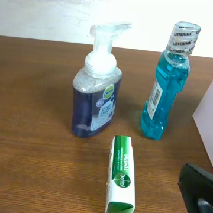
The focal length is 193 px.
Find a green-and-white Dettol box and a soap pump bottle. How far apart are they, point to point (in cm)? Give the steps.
Green-and-white Dettol box: pixel (121, 173), depth ≈ 19.8 cm
Soap pump bottle: pixel (97, 95), depth ≈ 25.7 cm
Offset in the image plane ≈ 8.7 cm
Depth offset = 25.7 - 19.8 = 5.9 cm
Straight-line distance = sqrt(offset in the image plane^2 + depth offset^2) = sqrt(8.7^2 + 5.9^2) = 10.5 cm
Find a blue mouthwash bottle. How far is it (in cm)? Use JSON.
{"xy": [168, 83], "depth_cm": 25.1}
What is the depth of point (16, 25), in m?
0.595
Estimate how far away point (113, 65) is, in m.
0.251
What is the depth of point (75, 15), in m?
0.559
